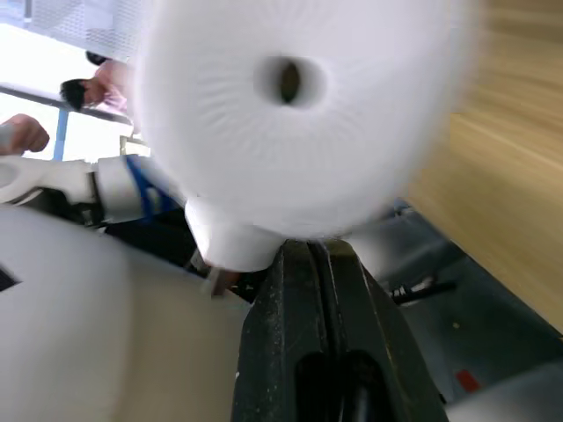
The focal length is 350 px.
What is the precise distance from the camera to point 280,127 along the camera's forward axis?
61mm

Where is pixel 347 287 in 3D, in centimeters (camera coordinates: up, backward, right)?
(-1.5, -6.8, 1.3)

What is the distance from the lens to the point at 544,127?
300 millimetres

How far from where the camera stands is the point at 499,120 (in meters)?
0.332

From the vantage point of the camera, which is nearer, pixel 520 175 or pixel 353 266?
pixel 353 266

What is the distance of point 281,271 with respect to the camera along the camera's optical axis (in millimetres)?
70

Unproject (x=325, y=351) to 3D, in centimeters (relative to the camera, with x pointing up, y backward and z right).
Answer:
(-2.4, -5.9, 0.8)

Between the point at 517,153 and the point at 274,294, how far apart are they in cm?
33.9

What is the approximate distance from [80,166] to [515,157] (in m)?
0.421

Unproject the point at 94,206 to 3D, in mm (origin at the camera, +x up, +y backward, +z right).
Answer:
(3, -338, -186)

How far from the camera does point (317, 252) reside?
75mm

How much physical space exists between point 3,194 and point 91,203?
2.75 inches

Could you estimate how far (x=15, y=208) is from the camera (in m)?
0.302

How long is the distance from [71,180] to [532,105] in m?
0.439

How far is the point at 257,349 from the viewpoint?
62 millimetres

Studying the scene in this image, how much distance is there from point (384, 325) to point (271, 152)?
0.124 feet

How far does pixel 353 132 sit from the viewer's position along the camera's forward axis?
62 mm

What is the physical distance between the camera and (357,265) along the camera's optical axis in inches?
2.85

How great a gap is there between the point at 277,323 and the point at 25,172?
0.356 meters
